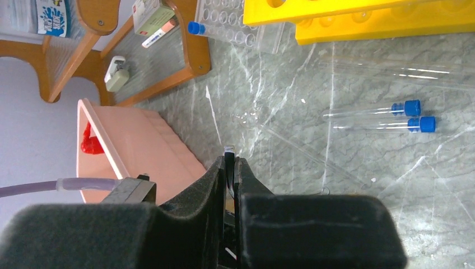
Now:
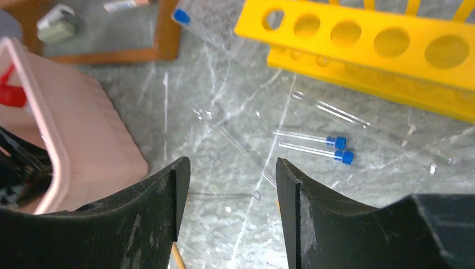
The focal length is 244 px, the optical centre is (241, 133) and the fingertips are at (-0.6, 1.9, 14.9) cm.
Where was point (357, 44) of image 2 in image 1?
out of view
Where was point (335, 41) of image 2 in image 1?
out of view
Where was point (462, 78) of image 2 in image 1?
out of view
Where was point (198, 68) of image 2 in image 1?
[232, 71]
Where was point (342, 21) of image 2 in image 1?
out of view
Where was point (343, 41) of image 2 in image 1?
out of view
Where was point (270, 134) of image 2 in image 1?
[322, 120]
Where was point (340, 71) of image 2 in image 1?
[387, 18]
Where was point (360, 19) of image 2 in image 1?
out of view
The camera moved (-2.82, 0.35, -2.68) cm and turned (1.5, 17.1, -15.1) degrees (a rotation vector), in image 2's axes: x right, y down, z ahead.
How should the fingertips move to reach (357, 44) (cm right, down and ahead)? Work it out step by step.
Match in image 1: out of view, so can't triangulate
Estimated depth ≈ 17.7 cm
Right of the camera = (x - centre x) × depth / focal length = (357 - 241) × 17.7 / 244 = 8.4 cm
Down from the camera = (y - centre y) × depth / focal length = (44 - 133) × 17.7 / 244 = -6.5 cm
Offset = (right, down, depth) - fingertips = (8.4, -6.5, 17.7) - (-0.6, 1.9, 14.9) = (9.0, -8.4, 2.8) cm
Between the fingers? no
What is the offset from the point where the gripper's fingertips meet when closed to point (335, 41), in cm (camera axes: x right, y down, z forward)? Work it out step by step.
Match in image 1: out of view, so can't triangulate
Estimated depth ≈ 18.7 cm
Right of the camera = (x - centre x) × depth / focal length = (335 - 241) × 18.7 / 244 = 7.2 cm
Down from the camera = (y - centre y) × depth / focal length = (41 - 133) × 18.7 / 244 = -7.1 cm
Offset = (right, down, depth) - fingertips = (7.2, -7.1, 18.7) - (-0.6, 1.9, 14.9) = (7.8, -9.0, 3.8) cm
Between the fingers? no
